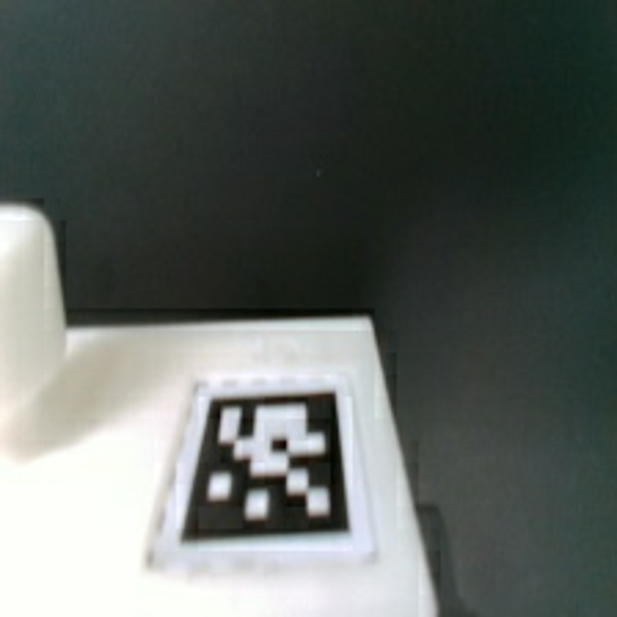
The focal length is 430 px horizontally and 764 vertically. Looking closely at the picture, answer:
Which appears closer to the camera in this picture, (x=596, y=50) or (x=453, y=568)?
(x=596, y=50)

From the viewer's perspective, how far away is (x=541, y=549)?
11.5 centimetres

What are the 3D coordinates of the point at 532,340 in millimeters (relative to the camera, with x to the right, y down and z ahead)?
(53, 5, 106)

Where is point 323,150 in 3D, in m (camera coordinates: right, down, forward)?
(0.002, -0.019, 0.098)

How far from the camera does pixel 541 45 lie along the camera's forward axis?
0.312 feet

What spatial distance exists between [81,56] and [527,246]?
0.336 feet

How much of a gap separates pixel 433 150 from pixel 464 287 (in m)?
0.020

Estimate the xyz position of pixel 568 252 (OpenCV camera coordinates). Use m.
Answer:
(0.060, -0.007, 0.102)

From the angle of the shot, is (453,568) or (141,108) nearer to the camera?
(141,108)

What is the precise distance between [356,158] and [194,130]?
0.119 feet

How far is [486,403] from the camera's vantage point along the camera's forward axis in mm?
108

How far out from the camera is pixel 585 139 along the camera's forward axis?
0.322ft

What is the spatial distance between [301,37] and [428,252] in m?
0.040

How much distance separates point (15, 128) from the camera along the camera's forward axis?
96mm

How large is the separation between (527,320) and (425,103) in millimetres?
39

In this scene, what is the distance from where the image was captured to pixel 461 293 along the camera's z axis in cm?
10.4

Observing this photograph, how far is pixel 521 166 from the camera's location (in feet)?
0.325

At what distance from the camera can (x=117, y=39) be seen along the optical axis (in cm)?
9.3

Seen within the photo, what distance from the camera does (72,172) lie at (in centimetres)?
9.8

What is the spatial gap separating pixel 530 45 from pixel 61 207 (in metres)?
0.106
